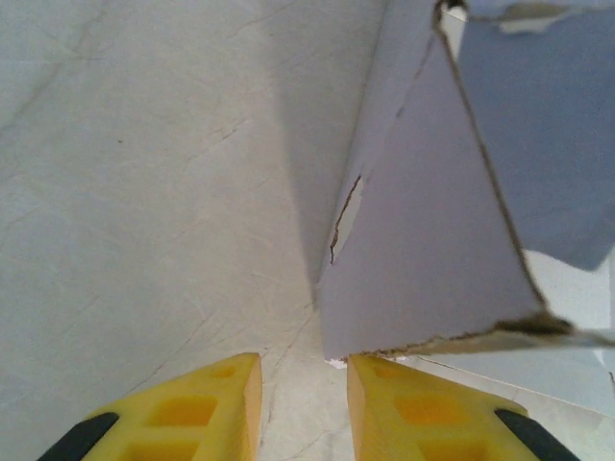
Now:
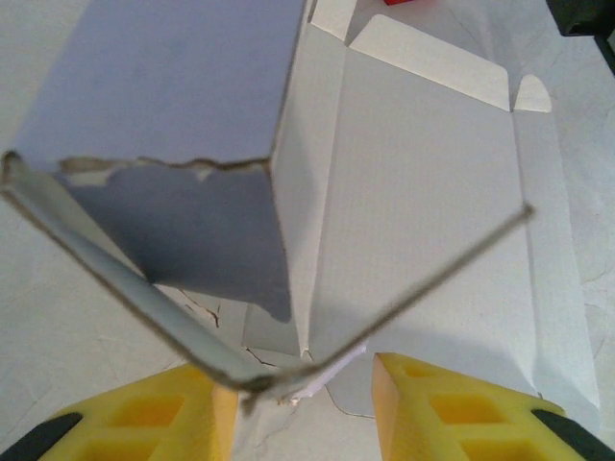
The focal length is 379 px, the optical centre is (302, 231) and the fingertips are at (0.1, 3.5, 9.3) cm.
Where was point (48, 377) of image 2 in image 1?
[213, 301]
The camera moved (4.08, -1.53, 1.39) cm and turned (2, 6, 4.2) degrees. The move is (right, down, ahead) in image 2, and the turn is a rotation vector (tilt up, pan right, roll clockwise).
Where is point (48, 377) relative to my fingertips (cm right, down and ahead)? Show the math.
Match in image 1: (213, 301)
Lens distortion: small
Corrected for the turn = (213, 301) rotated by (-2, -6, -4.2) degrees = (175, 325)
Parallax in x = 175 - 48 = 127 px
Pixels from centre = 175 - 302 = -127 px
Depth = (focal length * move right - pixels from centre * move ahead) / parallax = (379 * 4.08 - (-127) * 1.39) / 127 = (1546.32 - (-176.53)) / 127 = 1722.85 / 127 = 13.6 cm
Right of the camera = (x - centre x) * depth / focal length = (48 - 302) * 13.6 / 379 = -9.1 cm
Down from the camera = (y - centre y) * depth / focal length = (377 - 231) * 13.6 / 379 = 5.2 cm
From the fingertips = (right, down, depth) - fingertips = (-9.1, 5.2, 13.6) - (0.1, 3.5, 9.3) = (-9.2, 1.7, 4.3) cm
Would closing now pinch that exact spot? no
